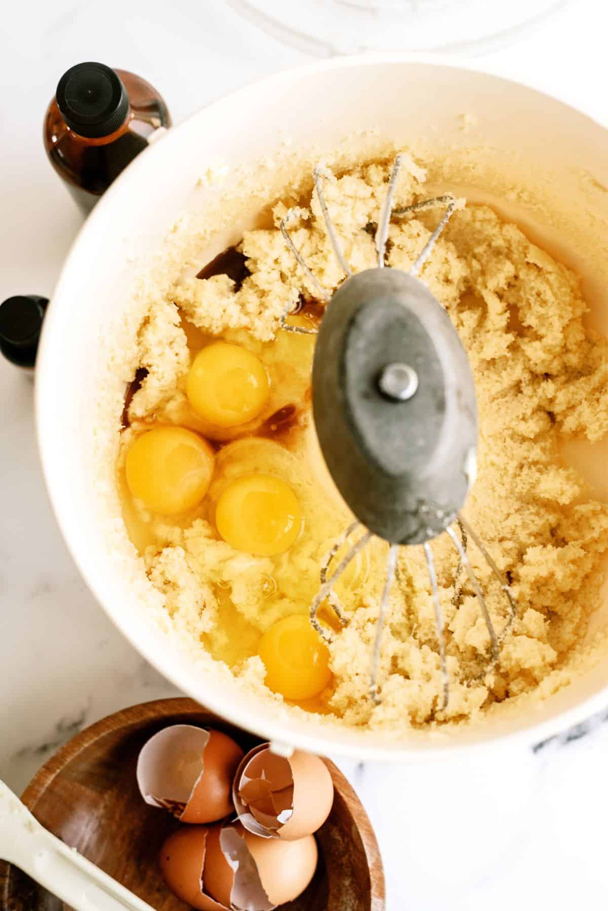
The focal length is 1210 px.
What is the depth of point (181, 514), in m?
0.564
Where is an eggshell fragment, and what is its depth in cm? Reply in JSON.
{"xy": [189, 772], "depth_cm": 53.4}
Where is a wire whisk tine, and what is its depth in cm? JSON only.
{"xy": [439, 621], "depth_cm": 44.4}
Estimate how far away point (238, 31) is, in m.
0.600
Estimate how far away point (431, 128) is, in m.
0.525
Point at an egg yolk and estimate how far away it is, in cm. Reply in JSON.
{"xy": [169, 469], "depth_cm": 54.2}
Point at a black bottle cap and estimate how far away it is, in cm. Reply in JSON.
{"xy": [92, 99], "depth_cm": 47.7}
